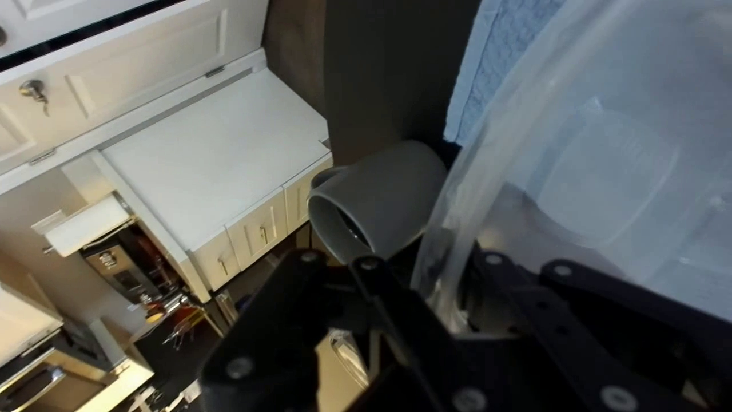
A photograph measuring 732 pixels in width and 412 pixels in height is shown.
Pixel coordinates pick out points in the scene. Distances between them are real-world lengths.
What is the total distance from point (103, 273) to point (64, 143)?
2.492 feet

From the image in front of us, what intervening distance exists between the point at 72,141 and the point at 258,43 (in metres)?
0.906

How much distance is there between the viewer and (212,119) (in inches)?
74.23

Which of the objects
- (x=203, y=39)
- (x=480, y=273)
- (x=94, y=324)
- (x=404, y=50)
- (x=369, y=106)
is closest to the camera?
(x=480, y=273)

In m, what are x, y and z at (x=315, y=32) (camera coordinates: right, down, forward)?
(-0.216, -0.710, 1.704)

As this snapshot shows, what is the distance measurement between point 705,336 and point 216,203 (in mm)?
1725

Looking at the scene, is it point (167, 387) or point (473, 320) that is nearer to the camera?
point (473, 320)

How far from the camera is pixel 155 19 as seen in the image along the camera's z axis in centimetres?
142.1

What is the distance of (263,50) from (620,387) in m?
2.224

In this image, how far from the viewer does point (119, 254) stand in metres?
2.009

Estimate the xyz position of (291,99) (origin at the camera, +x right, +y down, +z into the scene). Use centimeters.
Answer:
(-37.5, -52.8, 205.3)

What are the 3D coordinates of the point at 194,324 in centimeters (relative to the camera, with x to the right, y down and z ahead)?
(-115.8, 78.2, 278.9)

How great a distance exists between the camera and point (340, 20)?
365 mm

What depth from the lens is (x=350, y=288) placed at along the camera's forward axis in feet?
0.394

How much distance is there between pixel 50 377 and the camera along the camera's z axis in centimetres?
176.2

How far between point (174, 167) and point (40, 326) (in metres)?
0.785

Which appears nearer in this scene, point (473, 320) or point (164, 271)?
point (473, 320)

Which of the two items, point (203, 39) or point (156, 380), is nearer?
point (203, 39)

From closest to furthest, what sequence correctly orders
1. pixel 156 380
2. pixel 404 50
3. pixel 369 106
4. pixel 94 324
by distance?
pixel 404 50
pixel 369 106
pixel 94 324
pixel 156 380

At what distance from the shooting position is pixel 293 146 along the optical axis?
1.904 metres

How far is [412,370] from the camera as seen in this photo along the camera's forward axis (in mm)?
78

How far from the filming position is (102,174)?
175.3 cm

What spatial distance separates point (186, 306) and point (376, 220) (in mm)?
2751
